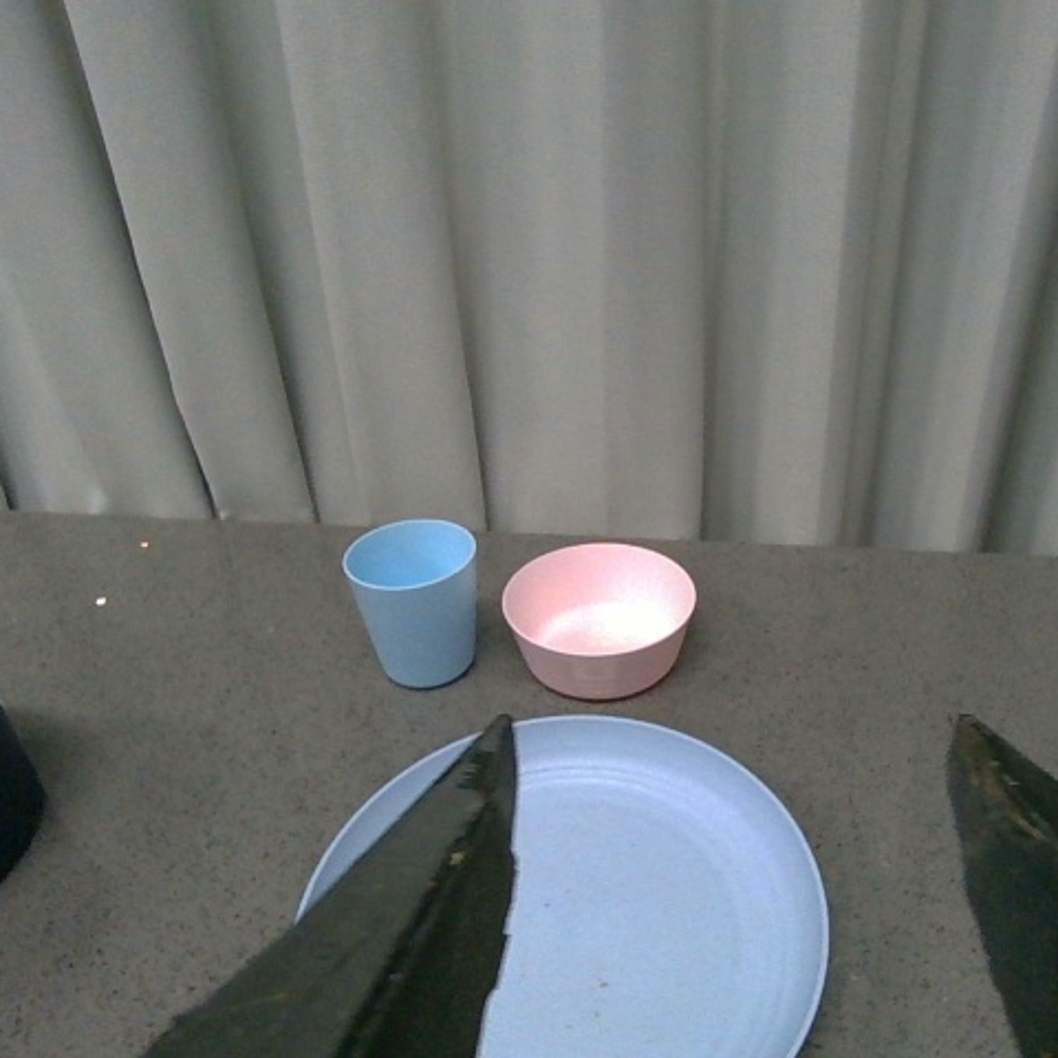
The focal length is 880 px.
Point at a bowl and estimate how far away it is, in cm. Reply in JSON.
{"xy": [596, 611], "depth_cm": 60.6}
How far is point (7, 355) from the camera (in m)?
0.68
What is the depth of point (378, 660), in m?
0.57
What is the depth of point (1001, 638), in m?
0.59
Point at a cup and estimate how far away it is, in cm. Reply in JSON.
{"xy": [411, 596], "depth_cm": 49.7}
